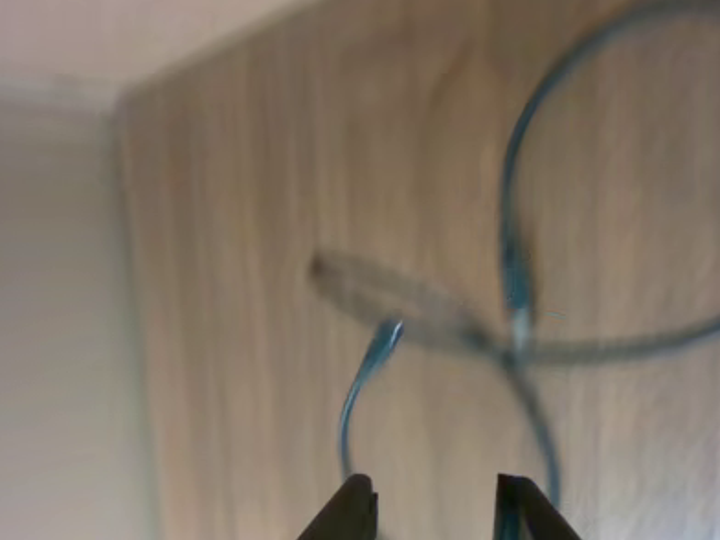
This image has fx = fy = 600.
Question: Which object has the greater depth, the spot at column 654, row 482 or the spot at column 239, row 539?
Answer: the spot at column 239, row 539

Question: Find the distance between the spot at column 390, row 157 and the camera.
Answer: 12.2 inches

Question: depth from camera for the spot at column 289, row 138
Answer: 14.6 inches

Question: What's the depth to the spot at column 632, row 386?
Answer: 8.7 inches

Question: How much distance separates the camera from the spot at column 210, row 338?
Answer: 17.9 inches

